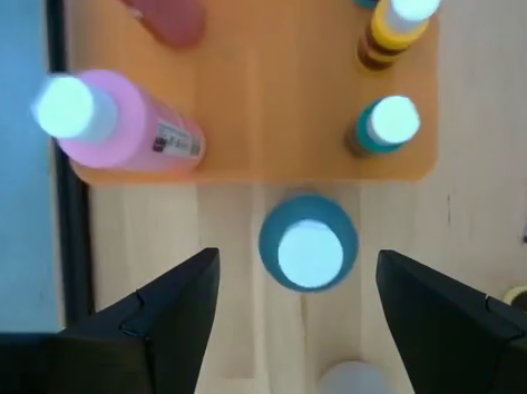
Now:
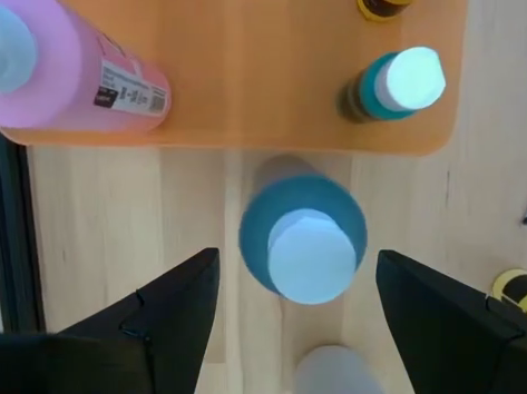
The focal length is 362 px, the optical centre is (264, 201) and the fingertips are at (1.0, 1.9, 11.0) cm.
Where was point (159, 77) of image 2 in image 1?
[197, 128]
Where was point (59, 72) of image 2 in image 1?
[131, 128]
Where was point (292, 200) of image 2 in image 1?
[297, 213]
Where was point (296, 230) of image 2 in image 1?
[297, 232]
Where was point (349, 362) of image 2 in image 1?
[367, 376]
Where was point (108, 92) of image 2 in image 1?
[161, 141]
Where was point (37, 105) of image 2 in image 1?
[116, 150]
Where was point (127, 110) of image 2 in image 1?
[173, 154]
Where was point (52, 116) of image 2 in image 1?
[125, 158]
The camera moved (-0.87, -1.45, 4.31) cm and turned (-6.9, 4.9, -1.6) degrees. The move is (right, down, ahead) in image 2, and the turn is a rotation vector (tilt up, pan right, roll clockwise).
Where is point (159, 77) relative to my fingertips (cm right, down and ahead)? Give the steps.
In image 1: (197, 128)
Lens distortion: small
Without the rotation = (197, 128) rotated by (6.9, -4.9, 1.6) degrees = (164, 77)
Disparity in x = 164 − 159 = 5 px, too small to triangulate
Depth by eye ≈ 23.2 cm
Right of the camera = (x − centre x) × depth ÷ focal length = (159 − 264) × 23.2 ÷ 362 = -6.7 cm
Down from the camera = (y − centre y) × depth ÷ focal length = (77 − 201) × 23.2 ÷ 362 = -7.9 cm
Offset = (right, down, depth) − fingertips = (-6.7, -7.9, 23.2) − (1.0, 1.9, 11.0) = (-7.7, -9.8, 12.2) cm
Would closing now pinch that exact spot? no
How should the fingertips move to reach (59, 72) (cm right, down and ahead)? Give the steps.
In image 1: (131, 128)
Lens distortion: small
Without the rotation = (131, 128) rotated by (6.9, -4.9, 1.6) degrees = (92, 73)
Disparity in x = 92 − 59 = 33 px
Pixels from centre = 92 − 264 = -172 px
Depth = (focal length × move right − pixels from centre × move ahead) ÷ disparity = (362 × (-0.87) − (-172) × 4.31) ÷ 33 = (-314.94 − (-741.32)) ÷ 33 = 426.38 ÷ 33 = 12.9 cm
Right of the camera = (x − centre x) × depth ÷ focal length = (59 − 264) × 12.9 ÷ 362 = -7.3 cm
Down from the camera = (y − centre y) × depth ÷ focal length = (72 − 201) × 12.9 ÷ 362 = -4.6 cm
Offset = (right, down, depth) − fingertips = (-7.3, -4.6, 12.9) − (1.0, 1.9, 11.0) = (-8.3, -6.5, 1.9) cm
Would closing now pinch that exact spot? no
